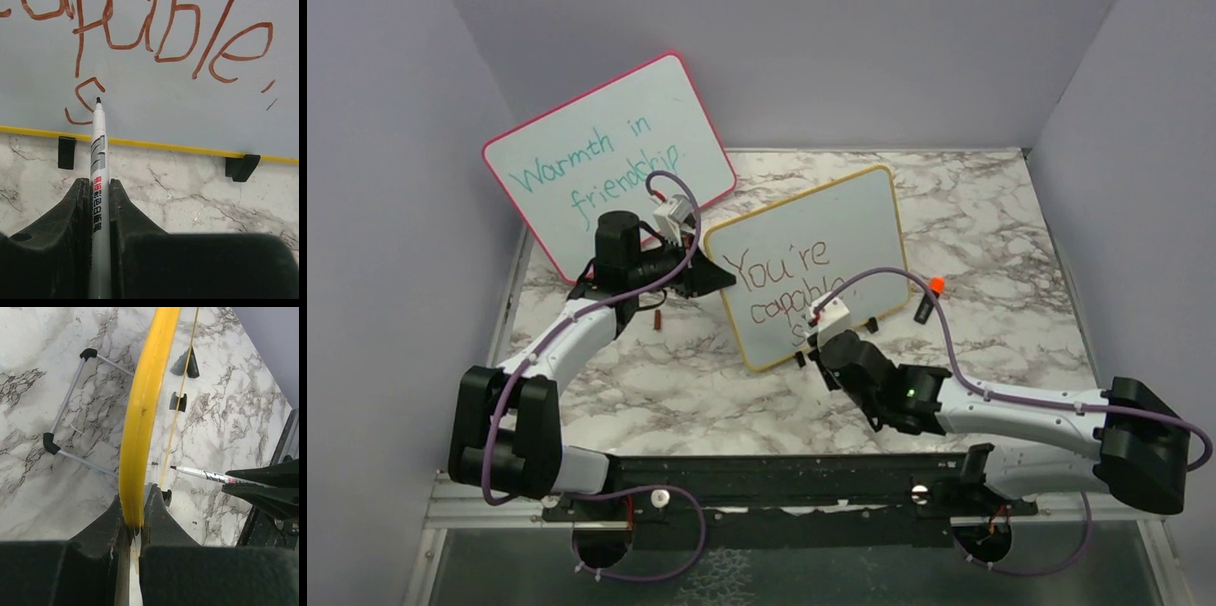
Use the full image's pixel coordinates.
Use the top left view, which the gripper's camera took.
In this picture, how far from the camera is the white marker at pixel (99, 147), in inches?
6.0 in.
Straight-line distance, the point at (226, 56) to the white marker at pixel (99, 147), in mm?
100 mm.
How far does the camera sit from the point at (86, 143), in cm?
24.1 cm.
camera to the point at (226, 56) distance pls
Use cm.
17.9 cm.
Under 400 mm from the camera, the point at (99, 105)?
Yes.
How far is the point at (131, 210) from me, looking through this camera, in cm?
9.8 cm.
